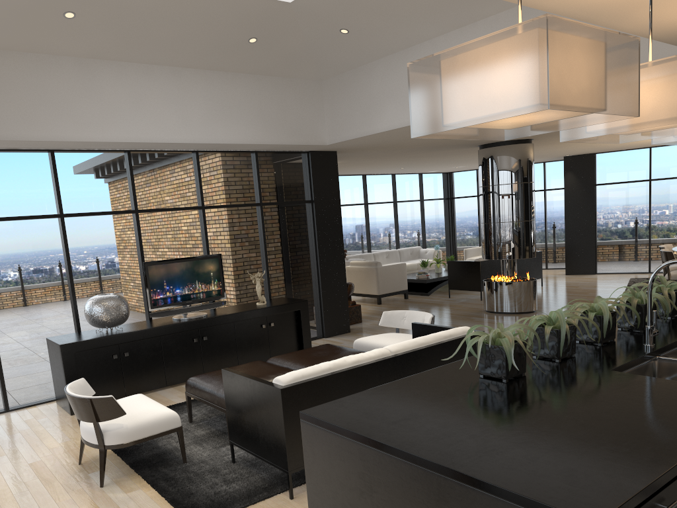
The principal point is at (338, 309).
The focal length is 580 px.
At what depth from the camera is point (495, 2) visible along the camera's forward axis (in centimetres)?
534

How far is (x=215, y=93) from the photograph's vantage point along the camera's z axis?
22.2ft

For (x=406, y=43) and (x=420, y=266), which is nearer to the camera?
(x=406, y=43)

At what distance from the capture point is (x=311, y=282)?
863 centimetres

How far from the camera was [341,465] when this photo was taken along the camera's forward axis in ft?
6.78

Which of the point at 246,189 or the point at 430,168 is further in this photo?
the point at 430,168

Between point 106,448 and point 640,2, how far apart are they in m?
4.29

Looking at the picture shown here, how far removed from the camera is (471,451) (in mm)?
1744

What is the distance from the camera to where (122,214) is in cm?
687

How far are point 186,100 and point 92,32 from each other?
4.08 ft

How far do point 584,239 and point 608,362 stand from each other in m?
11.9

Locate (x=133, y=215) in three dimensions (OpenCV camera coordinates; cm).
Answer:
(-244, -113, 695)

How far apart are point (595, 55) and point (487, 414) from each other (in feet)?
3.92

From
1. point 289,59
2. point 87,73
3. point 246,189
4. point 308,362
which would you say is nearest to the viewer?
point 308,362

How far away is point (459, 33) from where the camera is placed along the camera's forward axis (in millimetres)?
5877

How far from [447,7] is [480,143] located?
12.4 feet

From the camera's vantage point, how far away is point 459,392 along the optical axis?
230 cm

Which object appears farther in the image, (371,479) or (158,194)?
(158,194)

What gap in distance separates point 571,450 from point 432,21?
17.3 feet

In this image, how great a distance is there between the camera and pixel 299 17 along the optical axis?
611 cm

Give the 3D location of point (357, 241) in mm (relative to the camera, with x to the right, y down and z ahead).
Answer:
(461, -1667, 14271)

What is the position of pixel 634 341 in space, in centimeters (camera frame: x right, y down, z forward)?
(146, 16, 288)

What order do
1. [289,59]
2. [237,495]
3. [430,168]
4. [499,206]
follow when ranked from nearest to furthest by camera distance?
[237,495]
[289,59]
[499,206]
[430,168]
